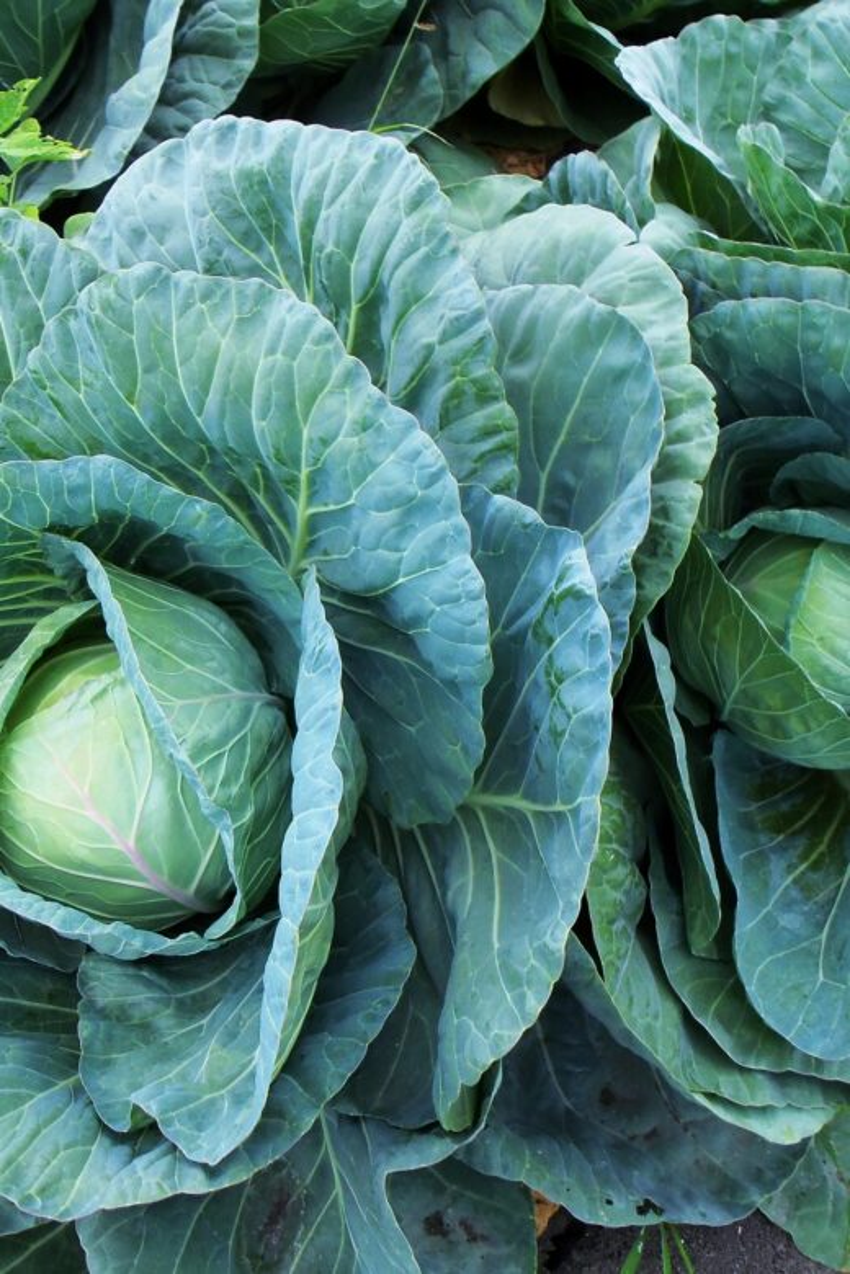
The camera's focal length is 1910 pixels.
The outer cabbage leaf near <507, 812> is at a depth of 897 mm.
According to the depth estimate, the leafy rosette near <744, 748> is 996 mm from the camera.
